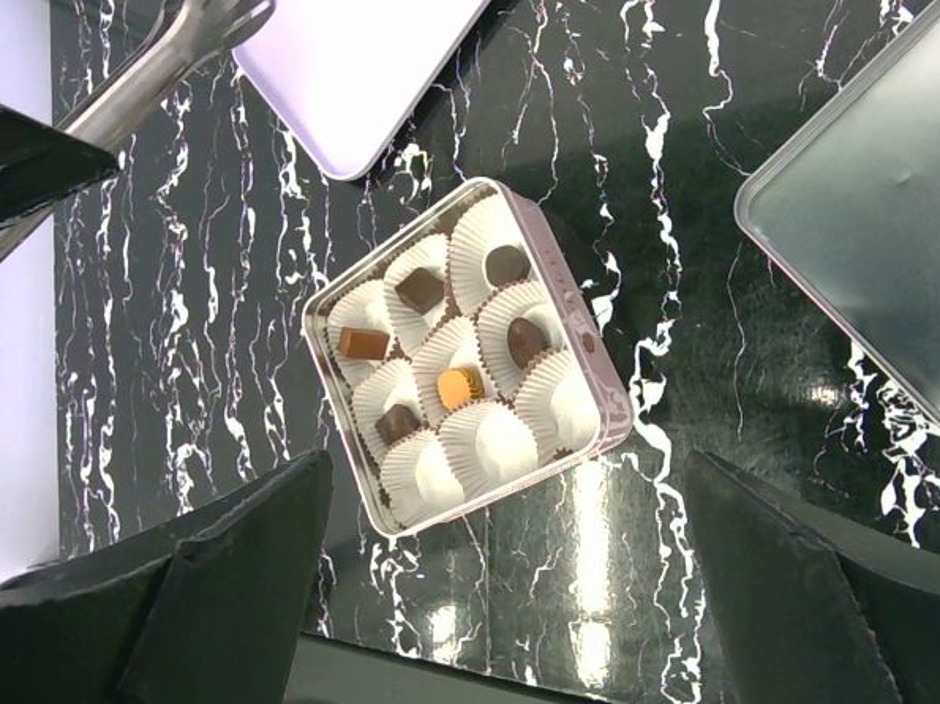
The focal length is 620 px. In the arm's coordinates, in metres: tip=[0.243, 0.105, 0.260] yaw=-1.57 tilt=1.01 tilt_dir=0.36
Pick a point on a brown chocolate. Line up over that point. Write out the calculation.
Brown chocolate: pixel (525, 340)
Going straight down, the gripper lands at: (715, 433)
Gap right in the picture ≈ -0.115 m
Gap up in the picture ≈ 0.060 m
Picture right, in the arm's axes = (cos(yaw), sin(yaw)) = (cos(-1.57), sin(-1.57)) = (0.001, -1.000)
Picture up, in the arm's axes = (-sin(yaw), cos(yaw)) = (1.000, 0.001)
Move = gap right · picture right + gap up · picture up = -0.115 · (0.001, -1.000) + 0.060 · (1.000, 0.001) = (0.060, 0.115) m
New position = tip + move = (0.243, 0.105) + (0.060, 0.115) = (0.303, 0.220) m
Distance to move = √(0.060² + 0.115²) = 0.130 m
Lined up before the move (within 0.02 m)? 0.130 ≥ 0.02, so no
